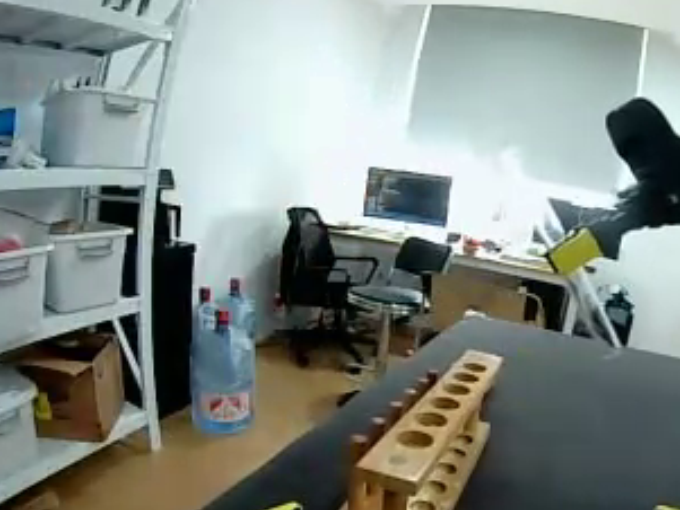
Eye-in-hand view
### Calculate the distance from pixel (480, 39) to pixel (123, 323). Give it in feet. A rough figure will do.
9 ft

### Can you estimate how far pixel (412, 64) is from pixel (439, 253) in feet? A rough figure will do.
6 ft

### camera to pixel (111, 459) distance pls
Give it in feet. A rough figure will do.
5 ft

### Estimate the camera's range to pixel (412, 64). Give it in feet. A rough figure will do.
10 ft

### From the camera, how far is pixel (482, 308) in feet? A rough figure will do.
6 ft

### Quick one: pixel (213, 391) or pixel (480, 39), which is farther out from the camera?
Pixel (480, 39)

### Estimate the camera's range to pixel (439, 253). Give it in feet. A rough figure will do.
6 ft

### Not the pixel distance, the real one: how far is pixel (213, 391) from pixel (482, 308) in feet? A rough figure will do.
4 ft

